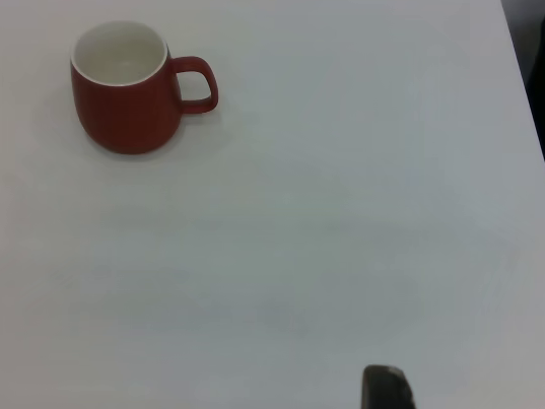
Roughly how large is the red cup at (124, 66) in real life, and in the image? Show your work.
Real span ≈ 10.8 cm
Endpoints: (97, 27), (173, 134)
Span in pixels = √((173 - 97)² + (134 - 27)²) = 131 px
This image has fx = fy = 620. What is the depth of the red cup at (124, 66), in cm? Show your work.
Distance = focal length · real span / span in pixels = 620 · 10.8 / 131 = 51.1 cm
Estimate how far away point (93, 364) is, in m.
0.465
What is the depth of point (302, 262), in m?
0.517
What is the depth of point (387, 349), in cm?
48.3
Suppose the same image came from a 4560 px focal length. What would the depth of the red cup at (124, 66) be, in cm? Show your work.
Distance = focal length · real span / span in pixels = 4560 · 10.8 / 131 = 375.9 cm
